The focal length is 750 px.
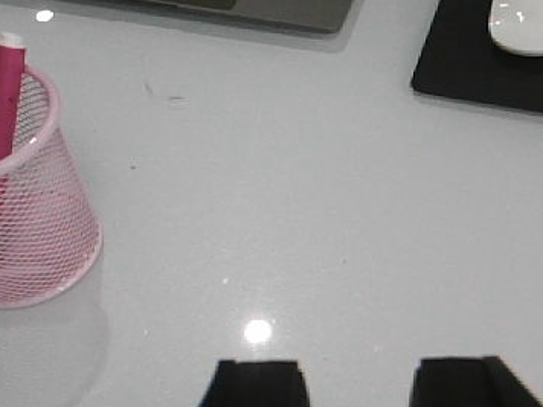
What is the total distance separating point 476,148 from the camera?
46.9 cm

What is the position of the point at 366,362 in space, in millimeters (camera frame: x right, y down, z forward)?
(48, 80, 374)

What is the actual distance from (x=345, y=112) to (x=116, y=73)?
6.59 inches

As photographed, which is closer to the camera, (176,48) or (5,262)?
(5,262)

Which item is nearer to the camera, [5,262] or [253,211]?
[5,262]

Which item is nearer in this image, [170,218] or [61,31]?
[170,218]

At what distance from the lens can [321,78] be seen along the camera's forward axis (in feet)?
1.736

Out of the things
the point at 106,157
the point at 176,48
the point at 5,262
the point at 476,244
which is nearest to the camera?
the point at 5,262

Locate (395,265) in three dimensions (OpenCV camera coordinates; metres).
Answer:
(0.069, 0.035, 0.413)

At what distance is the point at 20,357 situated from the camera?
15.57 inches

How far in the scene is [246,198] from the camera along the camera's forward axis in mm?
457

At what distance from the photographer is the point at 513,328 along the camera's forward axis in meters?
0.379

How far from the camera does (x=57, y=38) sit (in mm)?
582

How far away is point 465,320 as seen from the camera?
0.385m

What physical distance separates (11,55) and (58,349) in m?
0.147

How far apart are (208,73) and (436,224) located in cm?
20.7

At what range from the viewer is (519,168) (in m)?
0.455

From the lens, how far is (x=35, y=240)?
389 mm

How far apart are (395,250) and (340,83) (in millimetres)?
153

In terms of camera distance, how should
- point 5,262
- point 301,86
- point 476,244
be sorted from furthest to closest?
point 301,86 → point 476,244 → point 5,262

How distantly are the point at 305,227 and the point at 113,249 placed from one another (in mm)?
110

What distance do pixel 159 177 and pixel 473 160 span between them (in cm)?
19.6

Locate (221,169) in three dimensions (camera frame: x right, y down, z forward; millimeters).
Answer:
(-31, -21, 475)
